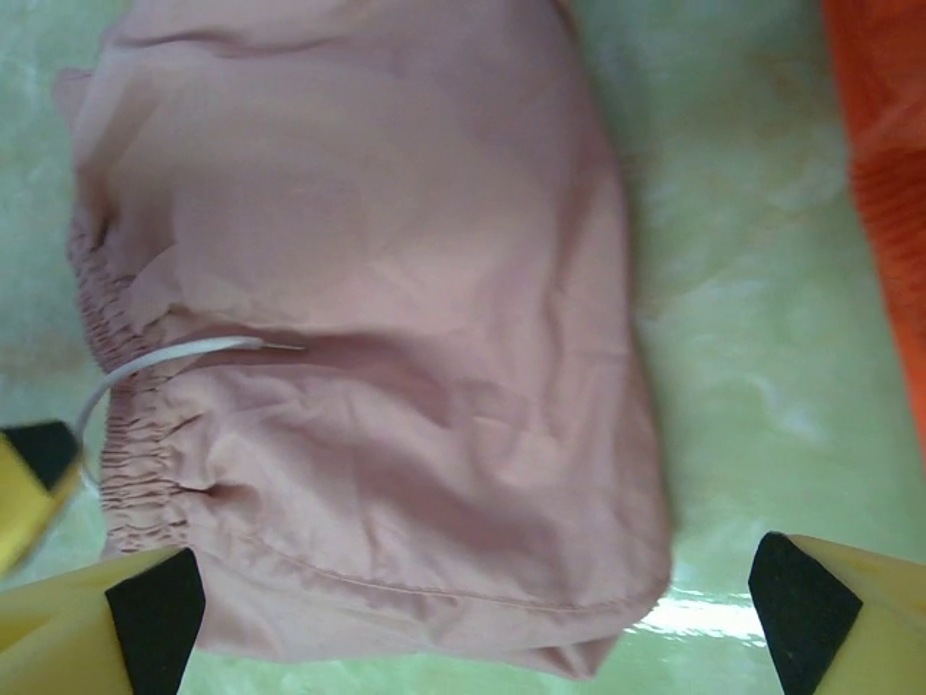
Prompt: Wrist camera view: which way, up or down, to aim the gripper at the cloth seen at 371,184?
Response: Up.

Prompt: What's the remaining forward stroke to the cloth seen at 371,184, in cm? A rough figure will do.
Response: 15 centimetres.

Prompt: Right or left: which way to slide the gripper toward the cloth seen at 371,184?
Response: Left.

